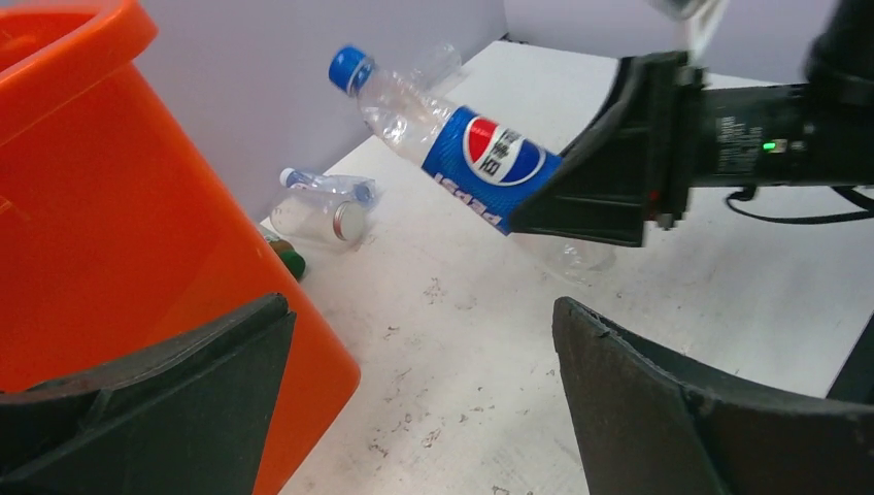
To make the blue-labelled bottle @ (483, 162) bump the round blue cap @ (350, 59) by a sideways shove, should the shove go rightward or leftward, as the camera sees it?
leftward
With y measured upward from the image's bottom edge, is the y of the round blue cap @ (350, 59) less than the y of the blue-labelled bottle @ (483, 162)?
no
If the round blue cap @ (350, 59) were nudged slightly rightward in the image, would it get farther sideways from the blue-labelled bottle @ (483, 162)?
no
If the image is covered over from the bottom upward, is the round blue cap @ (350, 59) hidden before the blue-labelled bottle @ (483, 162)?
no
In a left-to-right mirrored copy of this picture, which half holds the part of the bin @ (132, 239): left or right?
right
